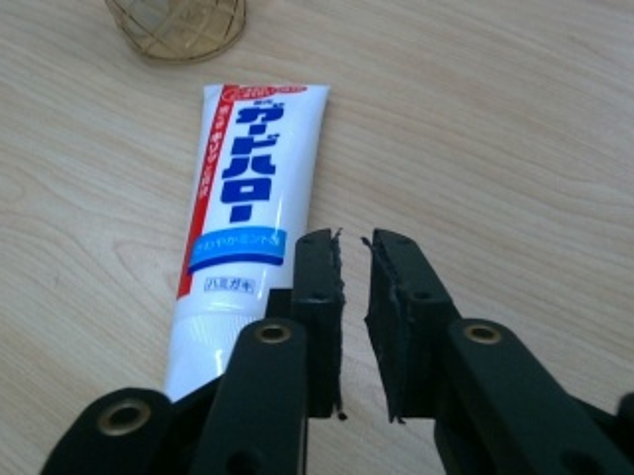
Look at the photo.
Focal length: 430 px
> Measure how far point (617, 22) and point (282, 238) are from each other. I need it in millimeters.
Roughly 243 millimeters.
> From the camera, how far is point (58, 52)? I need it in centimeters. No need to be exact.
Roughly 23 centimeters.
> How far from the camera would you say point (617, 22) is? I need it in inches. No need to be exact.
Roughly 10 inches.
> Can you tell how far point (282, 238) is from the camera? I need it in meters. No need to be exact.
Roughly 0.15 meters.
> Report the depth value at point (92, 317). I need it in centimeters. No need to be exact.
Roughly 16 centimeters.
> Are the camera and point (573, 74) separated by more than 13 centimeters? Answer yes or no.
Yes.
